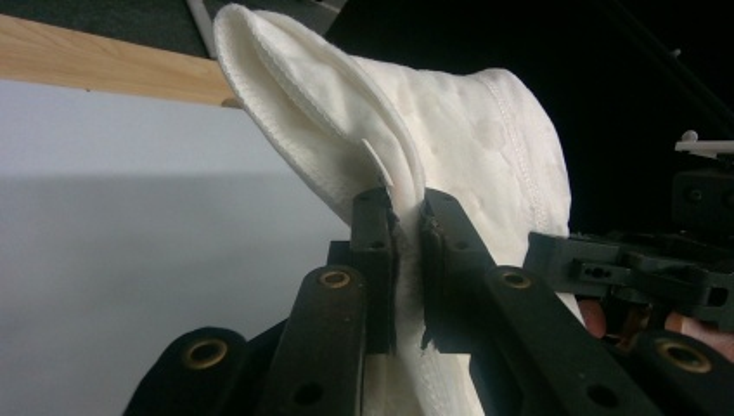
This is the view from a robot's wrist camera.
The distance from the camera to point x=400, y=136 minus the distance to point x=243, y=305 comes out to -16.5 cm.
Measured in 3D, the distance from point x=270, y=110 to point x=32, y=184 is 21.9 cm.
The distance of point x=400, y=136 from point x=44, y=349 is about 21.2 cm.
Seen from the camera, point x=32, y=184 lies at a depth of 22.7 cm.
